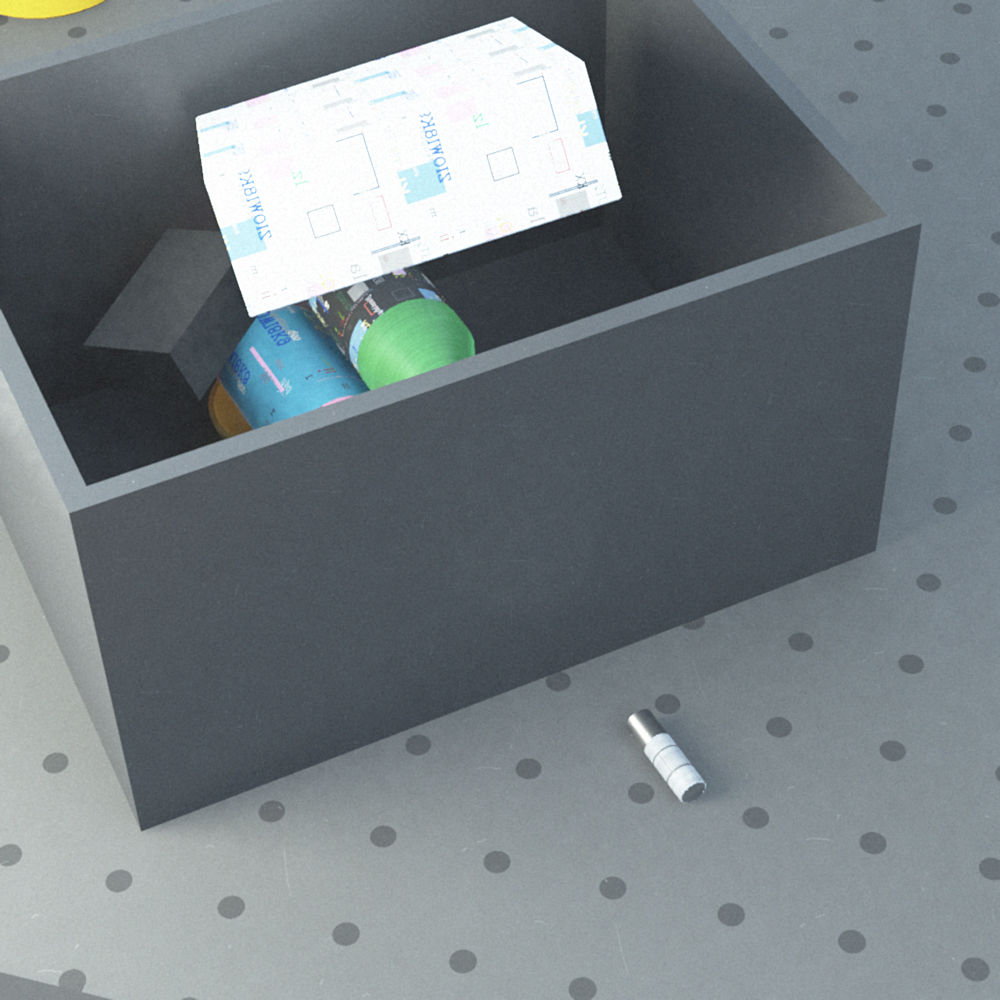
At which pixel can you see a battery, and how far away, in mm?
(666,756), 1122 mm

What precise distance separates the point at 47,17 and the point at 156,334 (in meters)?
0.459

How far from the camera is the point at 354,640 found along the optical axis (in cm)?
108.9

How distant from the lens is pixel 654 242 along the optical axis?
133.7cm

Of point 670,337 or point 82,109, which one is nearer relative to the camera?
point 670,337

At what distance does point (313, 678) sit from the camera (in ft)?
3.592

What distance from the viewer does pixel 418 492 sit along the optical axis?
40.92 inches

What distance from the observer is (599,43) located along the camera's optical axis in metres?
1.304

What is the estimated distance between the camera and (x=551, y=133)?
3.364 feet

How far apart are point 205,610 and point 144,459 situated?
0.265m

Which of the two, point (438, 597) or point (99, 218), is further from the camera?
point (99, 218)

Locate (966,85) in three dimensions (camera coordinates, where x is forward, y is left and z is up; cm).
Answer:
(149.0, -29.2, 26.0)

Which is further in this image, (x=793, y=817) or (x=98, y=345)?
(x=98, y=345)

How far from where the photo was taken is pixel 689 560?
116.1cm

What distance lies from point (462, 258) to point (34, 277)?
0.256 meters

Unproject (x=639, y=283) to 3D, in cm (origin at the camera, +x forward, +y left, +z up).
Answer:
(136.6, -8.0, 12.4)

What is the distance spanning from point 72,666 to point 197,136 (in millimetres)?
282

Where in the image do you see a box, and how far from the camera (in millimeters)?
[403,161], 1020 millimeters

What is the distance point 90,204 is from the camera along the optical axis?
4.023 ft
